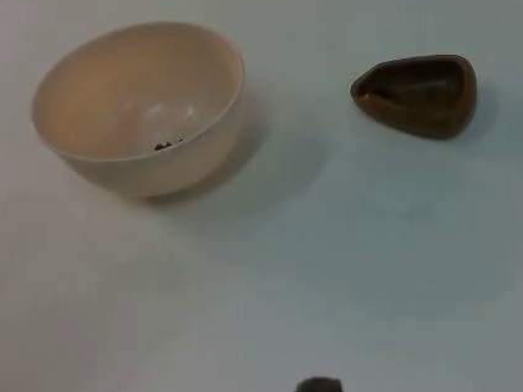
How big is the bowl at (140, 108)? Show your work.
Actual size ~ 14.1 cm
Edges: (32, 109), (242, 109)
Size in pixels = 242 - 32 = 210 px
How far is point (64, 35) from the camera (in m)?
0.692
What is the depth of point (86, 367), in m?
0.460
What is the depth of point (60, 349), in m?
0.471
